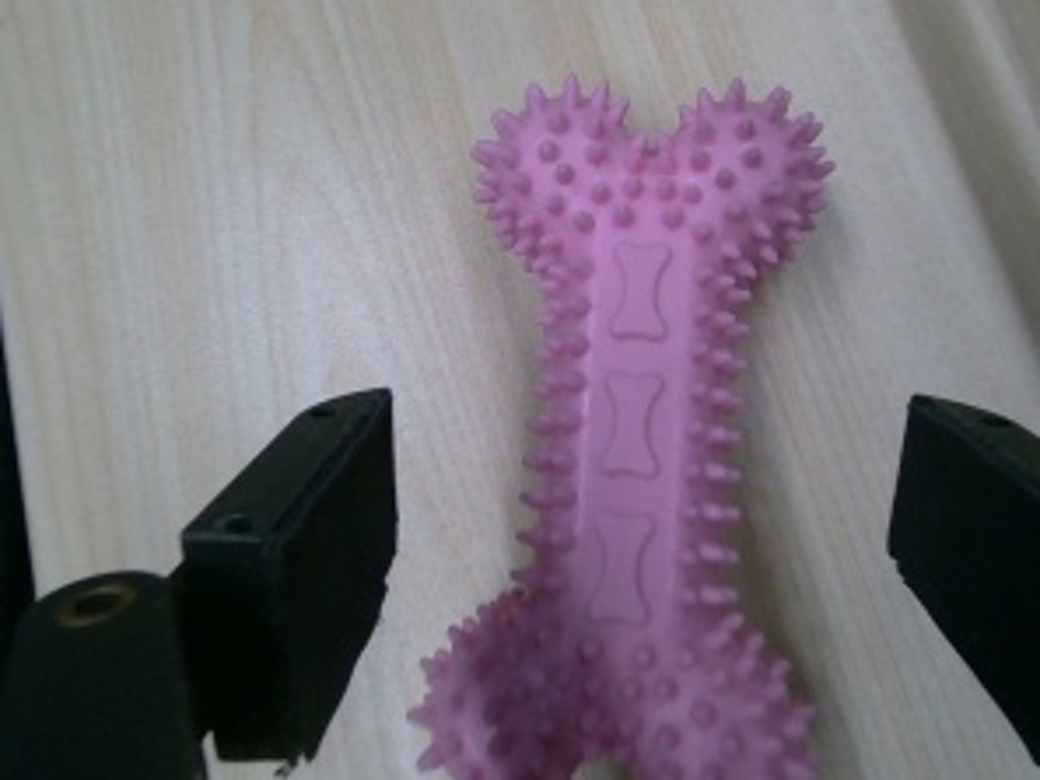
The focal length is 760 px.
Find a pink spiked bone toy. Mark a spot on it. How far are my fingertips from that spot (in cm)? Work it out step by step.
Where the fingertips would meet: pixel (629, 425), depth ≈ 11.2 cm
Pink spiked bone toy: pixel (614, 662), depth ≈ 10.7 cm
Ahead = object depth - fingertip depth = 10.7 - 11.2 = -0.5 cm
Right of the fingertips ≈ -0.2 cm
Down from the fingertips ≈ 3.3 cm
Distance = sqrt(ahead^2 + right^2 + down^2) = sqrt((-0.5)^2 + (-0.2)^2 + 3.3^2) = 3.3 cm
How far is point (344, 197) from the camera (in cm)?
15.6
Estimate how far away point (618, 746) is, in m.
0.10
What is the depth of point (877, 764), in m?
0.13
